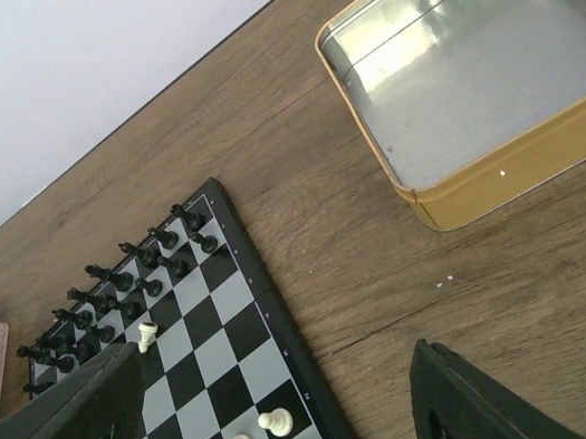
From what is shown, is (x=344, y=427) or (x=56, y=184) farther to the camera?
(x=56, y=184)

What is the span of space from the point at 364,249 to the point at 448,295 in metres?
0.07

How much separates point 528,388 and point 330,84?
283 millimetres

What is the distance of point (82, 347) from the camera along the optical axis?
1.296 feet

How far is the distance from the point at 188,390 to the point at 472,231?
0.749 feet

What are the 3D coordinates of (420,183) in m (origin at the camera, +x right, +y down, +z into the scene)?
(0.089, -0.026, 0.311)

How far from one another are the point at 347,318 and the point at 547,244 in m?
0.13

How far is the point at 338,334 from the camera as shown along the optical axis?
0.29 m

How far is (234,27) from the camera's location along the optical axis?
55.7 cm

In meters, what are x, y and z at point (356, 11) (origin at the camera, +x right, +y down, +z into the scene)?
(0.050, -0.164, 0.342)

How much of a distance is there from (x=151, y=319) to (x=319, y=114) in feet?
0.76

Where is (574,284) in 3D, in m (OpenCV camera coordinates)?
(0.149, 0.035, 0.237)

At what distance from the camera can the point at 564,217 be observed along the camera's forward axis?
0.25 metres

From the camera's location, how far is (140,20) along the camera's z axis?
514mm

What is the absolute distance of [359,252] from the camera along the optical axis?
1.023 ft

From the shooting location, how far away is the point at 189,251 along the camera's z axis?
15.00 inches

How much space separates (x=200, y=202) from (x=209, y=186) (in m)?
0.02

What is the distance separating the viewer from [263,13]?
1.655 ft

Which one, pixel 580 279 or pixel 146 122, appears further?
pixel 146 122

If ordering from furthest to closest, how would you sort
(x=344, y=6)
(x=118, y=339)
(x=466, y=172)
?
(x=344, y=6), (x=118, y=339), (x=466, y=172)

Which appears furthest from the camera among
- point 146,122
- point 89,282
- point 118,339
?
point 146,122

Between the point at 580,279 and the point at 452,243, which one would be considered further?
the point at 452,243

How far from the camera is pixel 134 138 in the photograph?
1.796 feet
